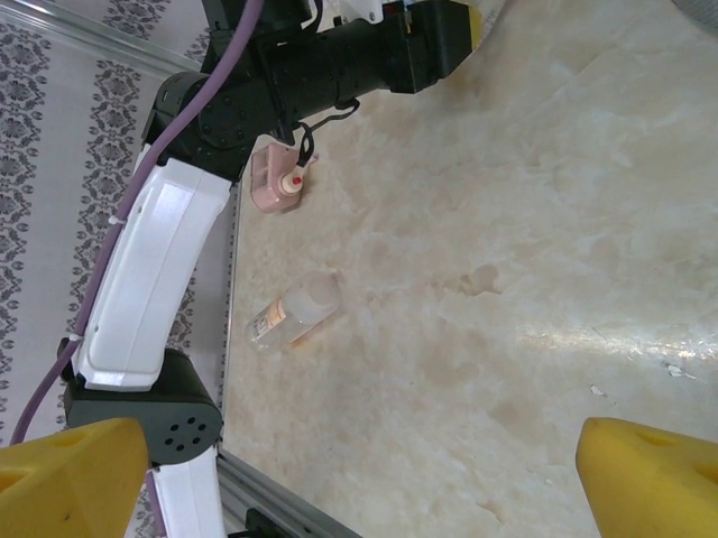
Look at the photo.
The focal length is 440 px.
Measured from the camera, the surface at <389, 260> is 48.8 centimeters away.
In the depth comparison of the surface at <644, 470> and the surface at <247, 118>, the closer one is the surface at <644, 470>.
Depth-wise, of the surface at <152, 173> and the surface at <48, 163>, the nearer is the surface at <152, 173>.
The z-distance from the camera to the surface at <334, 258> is 56.5 centimeters.
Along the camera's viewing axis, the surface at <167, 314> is 32.8 centimeters out.
